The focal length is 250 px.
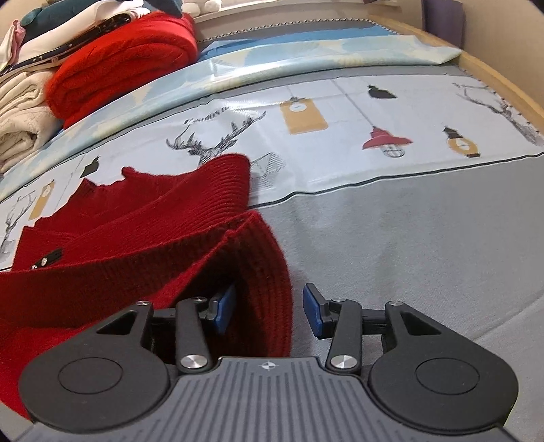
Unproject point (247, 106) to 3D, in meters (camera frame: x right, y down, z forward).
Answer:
(-0.045, -0.230, 0.438)

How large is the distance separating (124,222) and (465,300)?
0.35 meters

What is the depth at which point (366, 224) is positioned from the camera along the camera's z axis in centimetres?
24.5

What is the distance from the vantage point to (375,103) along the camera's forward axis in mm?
384

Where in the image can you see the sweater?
(136, 245)

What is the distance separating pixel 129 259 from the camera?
150mm

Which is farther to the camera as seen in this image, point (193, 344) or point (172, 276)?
point (172, 276)

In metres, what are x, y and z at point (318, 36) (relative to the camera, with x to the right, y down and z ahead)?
(0.170, -0.692, 0.713)

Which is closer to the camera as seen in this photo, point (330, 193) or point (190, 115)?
point (330, 193)

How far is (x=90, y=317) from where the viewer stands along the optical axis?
0.16 m

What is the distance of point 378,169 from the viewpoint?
0.29 metres

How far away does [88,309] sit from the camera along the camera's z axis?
156mm

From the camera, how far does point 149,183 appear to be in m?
0.31

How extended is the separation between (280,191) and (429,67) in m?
0.60

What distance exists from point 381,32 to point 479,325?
1.09 m

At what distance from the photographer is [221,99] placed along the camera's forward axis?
481 mm

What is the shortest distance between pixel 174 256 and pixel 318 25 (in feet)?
4.01

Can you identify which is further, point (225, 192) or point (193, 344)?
point (225, 192)
